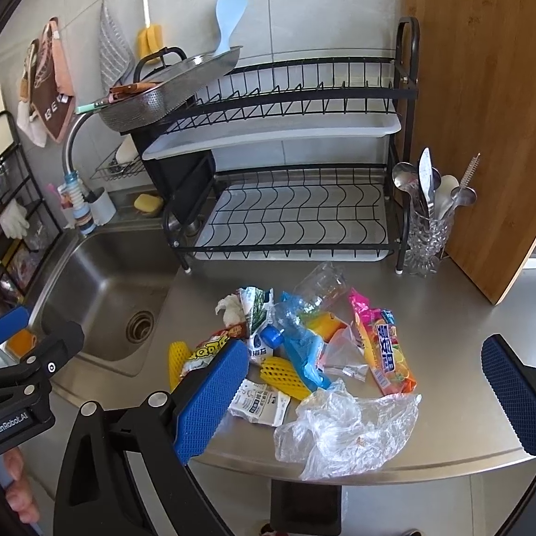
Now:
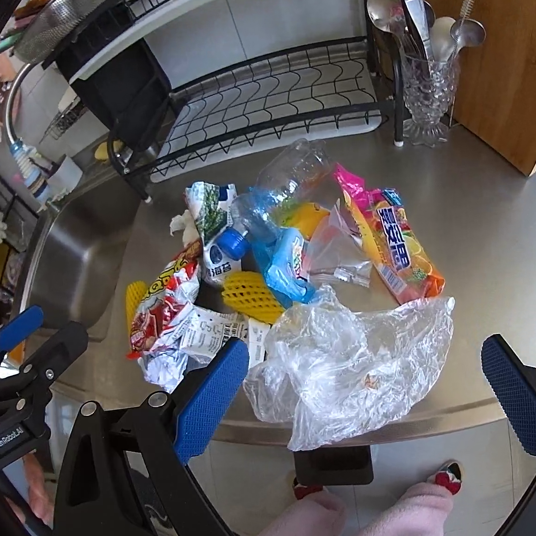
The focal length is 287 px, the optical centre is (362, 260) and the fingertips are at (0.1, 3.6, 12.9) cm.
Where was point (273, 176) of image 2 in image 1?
[304, 290]
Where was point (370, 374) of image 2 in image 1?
[360, 437]
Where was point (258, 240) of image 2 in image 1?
[288, 335]
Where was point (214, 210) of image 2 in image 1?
[260, 309]
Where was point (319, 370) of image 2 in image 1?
[330, 431]
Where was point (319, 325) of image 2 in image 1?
[333, 404]
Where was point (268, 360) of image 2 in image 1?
[297, 420]
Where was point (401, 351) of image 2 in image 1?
[381, 425]
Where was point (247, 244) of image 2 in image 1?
[282, 339]
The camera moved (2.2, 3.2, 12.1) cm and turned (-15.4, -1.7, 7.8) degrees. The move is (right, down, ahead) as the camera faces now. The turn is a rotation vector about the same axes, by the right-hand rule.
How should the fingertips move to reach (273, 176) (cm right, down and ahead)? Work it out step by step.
Match in image 1: (304, 290)
Lens distortion: too large to triangulate
Estimated depth ≈ 26.5 cm
Right of the camera ≈ -8.8 cm
Down from the camera ≈ -8.3 cm
Offset = (right, down, depth) − fingertips = (-8.8, -8.3, 26.5) − (0.1, 3.6, 12.9) = (-8.9, -11.9, 13.6) cm
Between the fingers? no
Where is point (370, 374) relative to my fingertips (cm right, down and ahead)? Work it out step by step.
Match in image 1: (360, 437)
Lens distortion: too large to triangulate
Estimated depth ≈ 19.2 cm
Right of the camera ≈ 0.6 cm
Down from the camera ≈ 8.1 cm
Offset = (right, down, depth) − fingertips = (0.6, 8.1, 19.2) − (0.1, 3.6, 12.9) = (0.5, 4.5, 6.3) cm
Between the fingers? no
